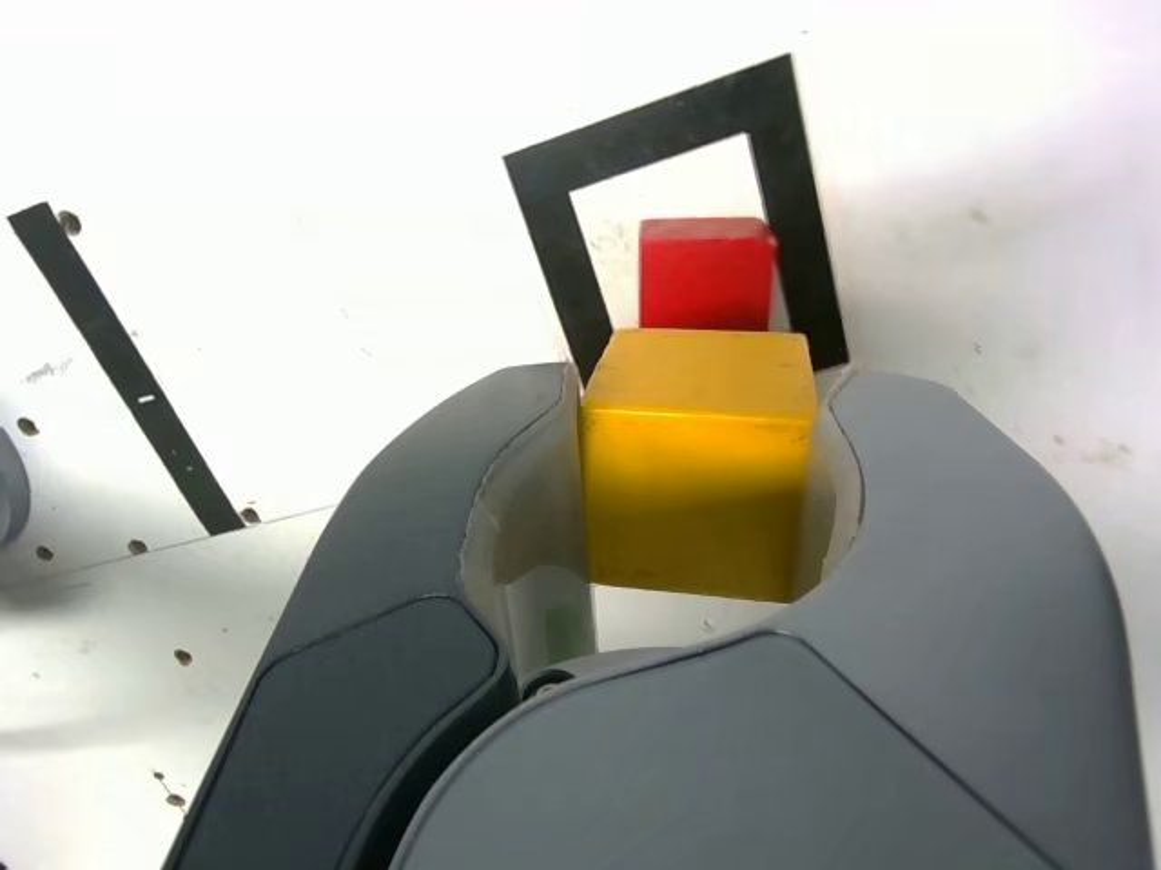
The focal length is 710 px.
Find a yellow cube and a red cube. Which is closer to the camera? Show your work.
Yellow cube: at (695, 417), depth ≈ 11.4 cm
Red cube: at (708, 267), depth ≈ 20.6 cm
Compare the depths: 11.4 < 20.6
Closer: yellow cube
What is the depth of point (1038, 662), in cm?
5.9
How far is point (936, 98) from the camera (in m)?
0.220
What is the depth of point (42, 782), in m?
0.419
